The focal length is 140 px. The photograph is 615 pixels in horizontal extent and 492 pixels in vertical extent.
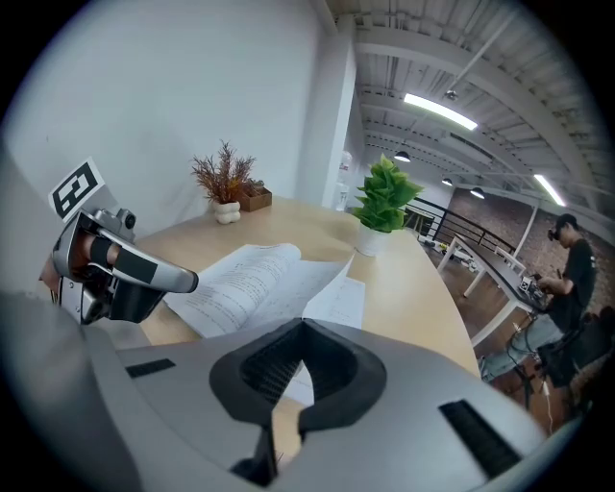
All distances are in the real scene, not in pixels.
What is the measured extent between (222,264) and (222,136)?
0.615 m

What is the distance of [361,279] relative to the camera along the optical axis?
348 mm

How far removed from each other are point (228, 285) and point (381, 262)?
0.424 metres

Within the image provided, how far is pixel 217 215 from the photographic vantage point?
50.2 centimetres

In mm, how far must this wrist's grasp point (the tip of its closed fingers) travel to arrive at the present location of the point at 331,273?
246

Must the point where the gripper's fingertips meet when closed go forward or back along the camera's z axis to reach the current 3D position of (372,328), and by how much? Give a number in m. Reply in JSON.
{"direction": "forward", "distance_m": 0.124}

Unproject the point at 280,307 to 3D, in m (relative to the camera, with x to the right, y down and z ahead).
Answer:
(-0.042, 0.100, 0.234)

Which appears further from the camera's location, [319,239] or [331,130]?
[331,130]

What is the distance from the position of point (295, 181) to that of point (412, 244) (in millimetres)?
1123

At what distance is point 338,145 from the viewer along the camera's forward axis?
132.5 cm

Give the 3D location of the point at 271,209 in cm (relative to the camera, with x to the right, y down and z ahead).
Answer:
(-17.5, -20.5, 74.1)

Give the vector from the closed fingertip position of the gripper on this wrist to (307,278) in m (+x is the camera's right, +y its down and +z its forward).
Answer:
(0.014, 0.011, 0.206)

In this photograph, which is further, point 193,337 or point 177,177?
point 177,177

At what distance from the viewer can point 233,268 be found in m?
0.303

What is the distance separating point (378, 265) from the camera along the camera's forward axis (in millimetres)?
412

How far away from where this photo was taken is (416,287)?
1.118 ft

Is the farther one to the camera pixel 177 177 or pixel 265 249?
pixel 177 177

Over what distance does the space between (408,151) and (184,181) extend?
6006 millimetres

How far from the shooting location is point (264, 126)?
2.322 feet

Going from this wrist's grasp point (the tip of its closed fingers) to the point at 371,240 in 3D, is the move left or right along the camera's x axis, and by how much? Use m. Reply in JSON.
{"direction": "right", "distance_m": 0.211}

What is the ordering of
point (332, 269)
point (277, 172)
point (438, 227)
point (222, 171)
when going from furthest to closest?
point (438, 227) > point (277, 172) > point (222, 171) > point (332, 269)

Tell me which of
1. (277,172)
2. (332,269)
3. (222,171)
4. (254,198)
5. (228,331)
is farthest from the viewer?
(277,172)

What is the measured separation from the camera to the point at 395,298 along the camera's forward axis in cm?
30.1

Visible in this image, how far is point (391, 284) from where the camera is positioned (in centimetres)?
34.1

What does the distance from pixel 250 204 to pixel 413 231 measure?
3.374 meters

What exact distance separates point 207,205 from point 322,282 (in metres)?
0.638

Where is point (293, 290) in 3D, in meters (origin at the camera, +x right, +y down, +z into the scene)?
(-0.022, 0.081, 0.274)
